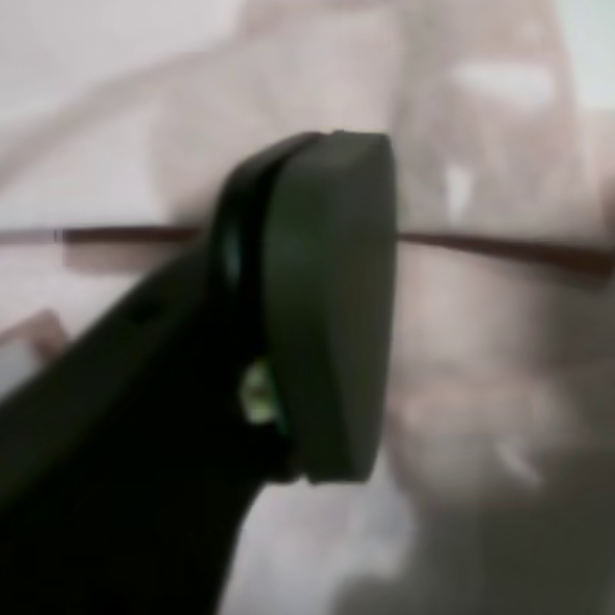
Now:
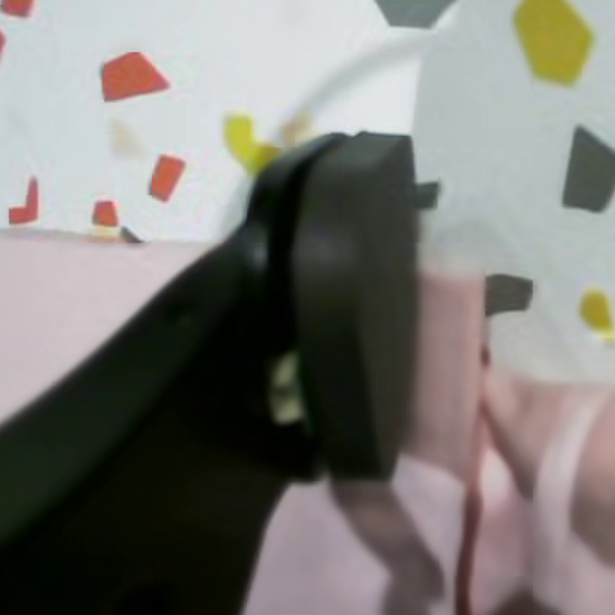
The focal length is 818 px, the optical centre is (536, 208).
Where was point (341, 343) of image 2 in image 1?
on the gripper
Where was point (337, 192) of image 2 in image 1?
on the gripper
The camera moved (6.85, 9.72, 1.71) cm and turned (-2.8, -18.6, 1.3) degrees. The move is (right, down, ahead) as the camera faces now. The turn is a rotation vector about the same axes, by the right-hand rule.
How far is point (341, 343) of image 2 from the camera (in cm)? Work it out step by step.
Same point in image 1: it moves with the camera, so can't triangulate
Estimated depth ≈ 8.6 cm
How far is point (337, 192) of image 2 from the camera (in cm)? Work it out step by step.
Same point in image 1: it moves with the camera, so can't triangulate
Estimated depth ≈ 8.9 cm
